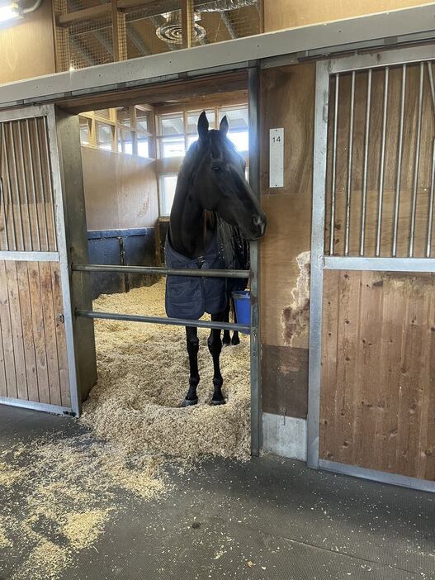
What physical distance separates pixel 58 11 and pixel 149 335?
2605 mm

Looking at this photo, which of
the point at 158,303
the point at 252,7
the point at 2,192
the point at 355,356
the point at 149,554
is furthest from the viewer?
the point at 158,303

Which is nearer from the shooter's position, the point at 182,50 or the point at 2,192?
the point at 182,50

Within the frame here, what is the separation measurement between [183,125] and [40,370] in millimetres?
5441

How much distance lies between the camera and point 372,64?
148 centimetres

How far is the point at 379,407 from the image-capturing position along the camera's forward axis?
5.52ft

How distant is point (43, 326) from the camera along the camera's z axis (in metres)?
2.41

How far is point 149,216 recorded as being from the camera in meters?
6.74

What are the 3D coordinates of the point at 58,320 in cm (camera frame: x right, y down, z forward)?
(-97, 19, 235)

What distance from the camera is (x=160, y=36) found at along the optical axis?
133 inches

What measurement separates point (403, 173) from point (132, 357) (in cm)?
238

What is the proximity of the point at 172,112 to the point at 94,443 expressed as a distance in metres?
6.09

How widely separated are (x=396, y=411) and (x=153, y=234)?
18.8 feet

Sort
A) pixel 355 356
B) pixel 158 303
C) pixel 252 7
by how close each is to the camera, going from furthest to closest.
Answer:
pixel 158 303 > pixel 252 7 > pixel 355 356

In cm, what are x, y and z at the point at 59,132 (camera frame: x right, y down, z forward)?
(-89, -88, 216)

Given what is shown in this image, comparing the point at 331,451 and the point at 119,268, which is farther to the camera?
the point at 119,268

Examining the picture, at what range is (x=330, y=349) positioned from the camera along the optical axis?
1736 millimetres

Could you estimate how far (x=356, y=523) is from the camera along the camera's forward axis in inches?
58.4

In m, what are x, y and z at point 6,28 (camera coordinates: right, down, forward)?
(-1.21, -1.49, 2.19)

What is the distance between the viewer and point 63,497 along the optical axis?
165 cm

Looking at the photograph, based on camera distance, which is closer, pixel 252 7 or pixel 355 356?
pixel 355 356

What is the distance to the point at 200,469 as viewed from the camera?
184 cm

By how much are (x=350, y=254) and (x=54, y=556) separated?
1.61 metres
